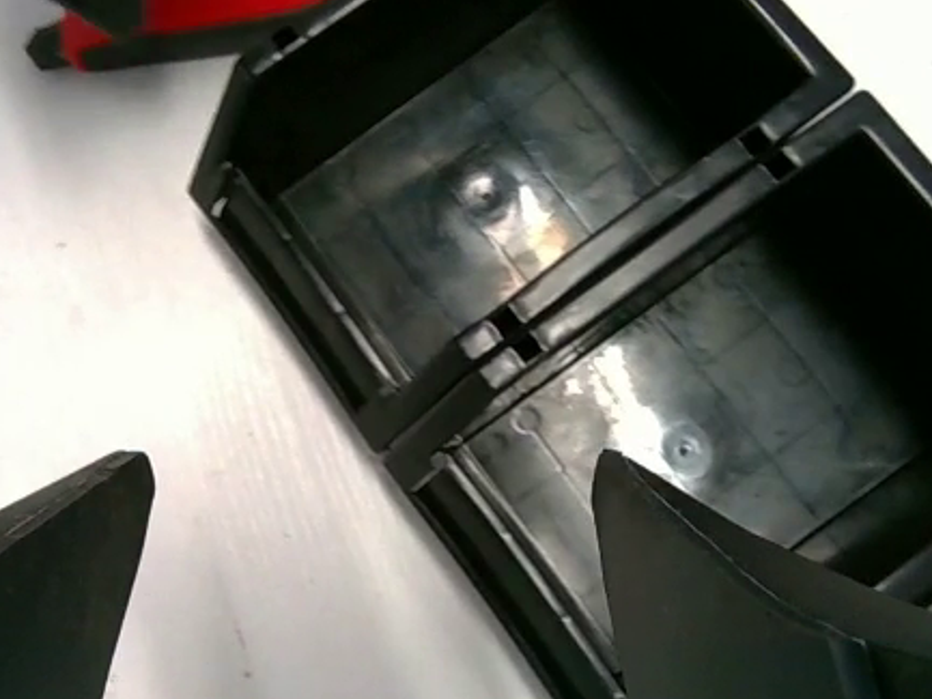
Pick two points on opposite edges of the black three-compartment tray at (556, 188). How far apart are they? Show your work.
Actual span ≈ 18.1 cm
Edge pixels: (405, 490), (901, 133)
Apparent span = sqrt((901 - 405)^2 + (490 - 133)^2) = 611 px
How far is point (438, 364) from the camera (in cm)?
24.9
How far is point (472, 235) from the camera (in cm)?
32.4
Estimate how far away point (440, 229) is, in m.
0.325
